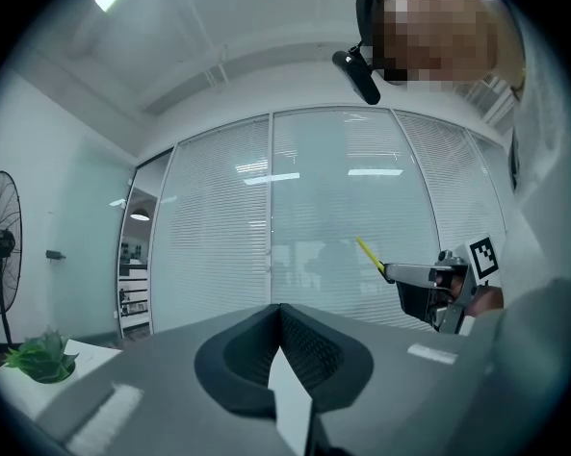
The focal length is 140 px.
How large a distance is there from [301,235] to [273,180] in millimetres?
424

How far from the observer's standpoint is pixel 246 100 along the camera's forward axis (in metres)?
1.26

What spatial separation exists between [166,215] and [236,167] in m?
0.77

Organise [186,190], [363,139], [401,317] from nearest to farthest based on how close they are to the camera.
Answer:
[401,317], [363,139], [186,190]

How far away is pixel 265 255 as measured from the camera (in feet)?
2.75

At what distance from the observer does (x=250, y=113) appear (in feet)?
3.88

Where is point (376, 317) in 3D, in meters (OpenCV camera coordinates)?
(0.509, 0.501, 0.654)

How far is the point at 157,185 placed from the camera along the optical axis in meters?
1.75

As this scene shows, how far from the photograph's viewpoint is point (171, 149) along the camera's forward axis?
1.33 meters

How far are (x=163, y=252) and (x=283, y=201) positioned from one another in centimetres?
108.4

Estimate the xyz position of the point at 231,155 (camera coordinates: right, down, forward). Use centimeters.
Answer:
(-44.6, -60.9, 110.0)

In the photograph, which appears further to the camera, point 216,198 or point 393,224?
point 216,198

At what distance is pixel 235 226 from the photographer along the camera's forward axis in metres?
0.93

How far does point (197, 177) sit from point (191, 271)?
786mm

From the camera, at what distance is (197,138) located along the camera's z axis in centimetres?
126.9

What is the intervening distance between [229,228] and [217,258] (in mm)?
216

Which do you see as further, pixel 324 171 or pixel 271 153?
pixel 271 153

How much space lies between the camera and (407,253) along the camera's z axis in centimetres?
70.6

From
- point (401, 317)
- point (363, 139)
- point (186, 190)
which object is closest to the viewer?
point (401, 317)

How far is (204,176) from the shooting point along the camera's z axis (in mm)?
1098

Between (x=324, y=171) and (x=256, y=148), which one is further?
(x=256, y=148)

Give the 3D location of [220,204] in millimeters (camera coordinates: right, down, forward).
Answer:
(-474, -174, 994)

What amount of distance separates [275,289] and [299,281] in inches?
5.70
